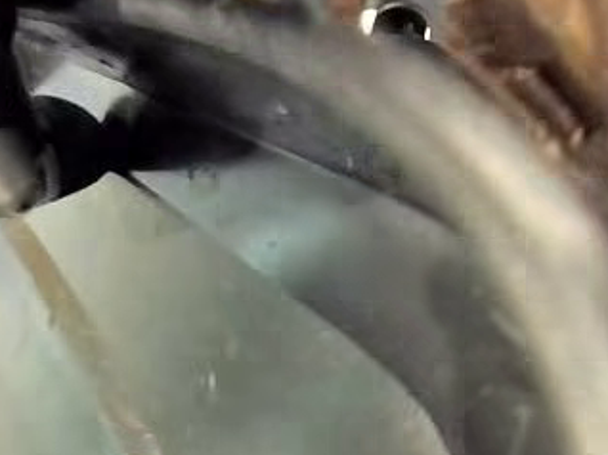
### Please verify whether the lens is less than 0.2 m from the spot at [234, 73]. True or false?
true

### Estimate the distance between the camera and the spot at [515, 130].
0.093 m

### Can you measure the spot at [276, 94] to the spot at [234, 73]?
0.008 m

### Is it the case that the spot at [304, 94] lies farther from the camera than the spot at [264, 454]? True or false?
false

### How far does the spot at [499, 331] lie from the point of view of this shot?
0.096 m

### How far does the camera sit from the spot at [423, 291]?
0.109 m

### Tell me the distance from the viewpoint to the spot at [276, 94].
0.102 m

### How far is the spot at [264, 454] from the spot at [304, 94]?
0.074 m

